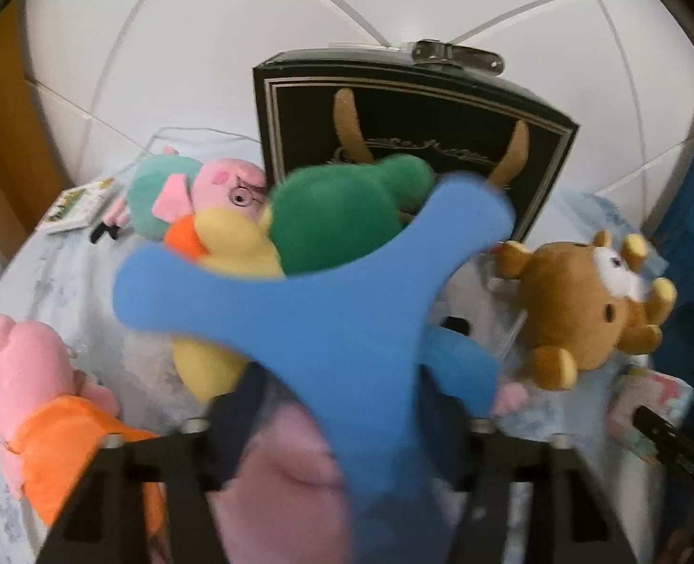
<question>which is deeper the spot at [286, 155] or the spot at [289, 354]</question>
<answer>The spot at [286, 155].</answer>
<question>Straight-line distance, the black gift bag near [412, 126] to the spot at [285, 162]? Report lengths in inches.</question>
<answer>4.1 inches.</answer>
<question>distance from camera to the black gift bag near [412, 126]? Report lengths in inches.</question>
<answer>7.6 inches.</answer>
